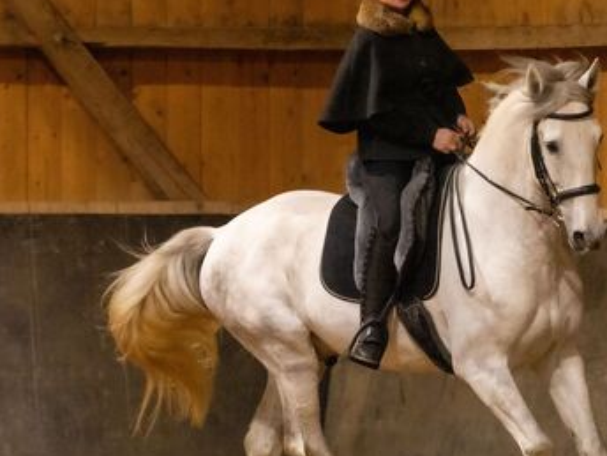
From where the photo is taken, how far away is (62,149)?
76.6 feet

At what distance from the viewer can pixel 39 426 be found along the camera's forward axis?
64.3 ft

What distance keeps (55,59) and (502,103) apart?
26.6 ft

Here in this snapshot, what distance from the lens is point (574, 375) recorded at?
15.1 meters

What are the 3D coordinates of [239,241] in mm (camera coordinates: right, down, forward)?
(-278, 57, 16885)

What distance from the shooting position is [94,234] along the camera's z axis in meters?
19.9

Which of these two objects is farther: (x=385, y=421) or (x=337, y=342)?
(x=385, y=421)

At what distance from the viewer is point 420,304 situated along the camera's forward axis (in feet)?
51.0

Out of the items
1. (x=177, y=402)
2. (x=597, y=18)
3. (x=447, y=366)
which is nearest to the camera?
(x=447, y=366)

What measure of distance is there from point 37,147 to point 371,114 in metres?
7.98

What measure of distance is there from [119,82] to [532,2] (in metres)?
2.53

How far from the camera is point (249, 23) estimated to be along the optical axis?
2373 centimetres

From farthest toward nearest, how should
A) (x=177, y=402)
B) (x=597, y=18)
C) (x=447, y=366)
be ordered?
(x=597, y=18)
(x=177, y=402)
(x=447, y=366)

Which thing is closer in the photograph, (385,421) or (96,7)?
(385,421)

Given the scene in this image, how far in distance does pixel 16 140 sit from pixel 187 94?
45.7 inches

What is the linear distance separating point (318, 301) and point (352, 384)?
3.72m

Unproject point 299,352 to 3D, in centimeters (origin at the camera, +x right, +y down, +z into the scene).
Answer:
(-2, 52, 1645)

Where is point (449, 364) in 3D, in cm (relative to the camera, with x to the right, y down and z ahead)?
(58, 55, 1558)

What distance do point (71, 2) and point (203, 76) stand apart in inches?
38.7

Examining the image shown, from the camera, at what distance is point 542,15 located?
23.2 m

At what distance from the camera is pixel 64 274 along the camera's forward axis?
19.8 meters

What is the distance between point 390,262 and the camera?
15.6 metres

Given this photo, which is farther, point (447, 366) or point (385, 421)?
point (385, 421)
